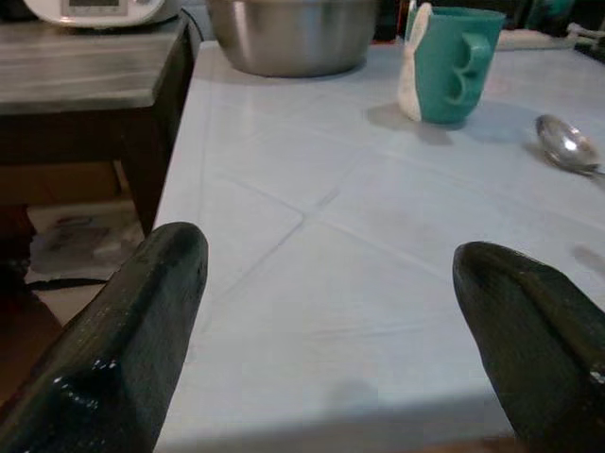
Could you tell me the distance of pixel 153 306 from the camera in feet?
0.221

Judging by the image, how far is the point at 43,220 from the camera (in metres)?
0.978

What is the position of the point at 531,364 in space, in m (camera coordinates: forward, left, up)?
(0.069, -0.042, -0.026)

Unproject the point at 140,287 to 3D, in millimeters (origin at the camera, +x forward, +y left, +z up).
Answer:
(68, 29, -11)

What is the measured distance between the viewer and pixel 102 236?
3.049 ft

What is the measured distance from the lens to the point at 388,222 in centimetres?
23.4

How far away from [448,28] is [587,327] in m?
0.297

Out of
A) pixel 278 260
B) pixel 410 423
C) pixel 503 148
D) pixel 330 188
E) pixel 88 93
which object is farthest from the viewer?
pixel 88 93

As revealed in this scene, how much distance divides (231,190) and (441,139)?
193mm

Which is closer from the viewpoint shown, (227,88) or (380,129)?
(380,129)

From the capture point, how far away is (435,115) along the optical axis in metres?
0.343

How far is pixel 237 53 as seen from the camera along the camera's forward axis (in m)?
0.496

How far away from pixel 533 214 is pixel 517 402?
202mm

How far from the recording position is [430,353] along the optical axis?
15.9 centimetres

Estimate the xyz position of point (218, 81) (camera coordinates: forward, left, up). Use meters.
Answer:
(0.485, 0.108, 0.182)

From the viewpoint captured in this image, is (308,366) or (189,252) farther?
(308,366)

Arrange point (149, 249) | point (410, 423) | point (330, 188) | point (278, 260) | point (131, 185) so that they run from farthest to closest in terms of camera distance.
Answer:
point (131, 185), point (330, 188), point (278, 260), point (410, 423), point (149, 249)

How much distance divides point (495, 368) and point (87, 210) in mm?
1097

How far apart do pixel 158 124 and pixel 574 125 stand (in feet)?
1.483

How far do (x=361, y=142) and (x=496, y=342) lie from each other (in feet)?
0.884

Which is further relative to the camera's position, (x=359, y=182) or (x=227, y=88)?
(x=227, y=88)

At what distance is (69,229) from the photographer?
37.43 inches

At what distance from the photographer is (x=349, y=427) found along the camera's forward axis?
0.469ft
